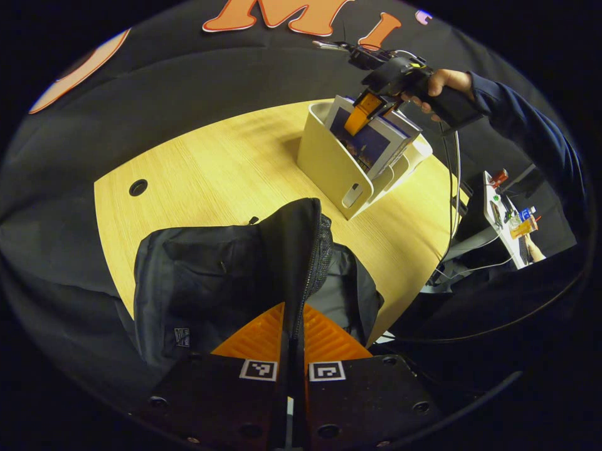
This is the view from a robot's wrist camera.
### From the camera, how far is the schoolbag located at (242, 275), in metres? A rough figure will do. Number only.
0.31

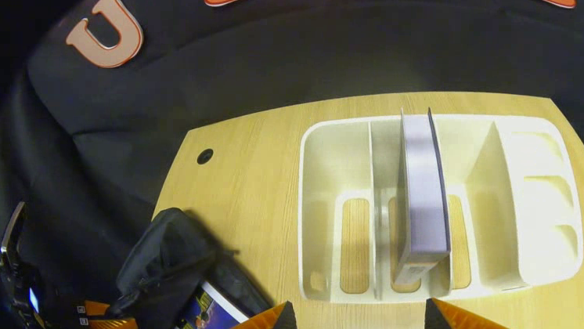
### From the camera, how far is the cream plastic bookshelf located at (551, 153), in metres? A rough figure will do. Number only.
0.19

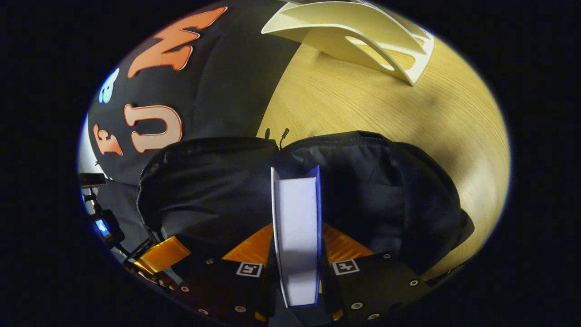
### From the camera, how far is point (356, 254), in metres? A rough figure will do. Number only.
0.08

